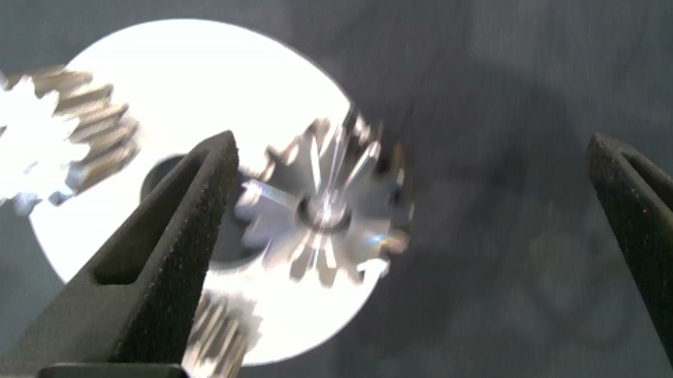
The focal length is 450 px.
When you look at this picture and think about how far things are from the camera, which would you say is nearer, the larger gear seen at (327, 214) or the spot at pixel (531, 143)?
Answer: the larger gear seen at (327, 214)
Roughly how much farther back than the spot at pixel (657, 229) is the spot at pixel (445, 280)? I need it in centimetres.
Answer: around 8.5 centimetres
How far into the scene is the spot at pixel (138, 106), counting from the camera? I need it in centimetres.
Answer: around 15.4 centimetres
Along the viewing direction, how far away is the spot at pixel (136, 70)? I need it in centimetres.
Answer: around 15.0 centimetres
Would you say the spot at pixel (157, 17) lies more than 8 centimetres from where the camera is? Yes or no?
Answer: yes
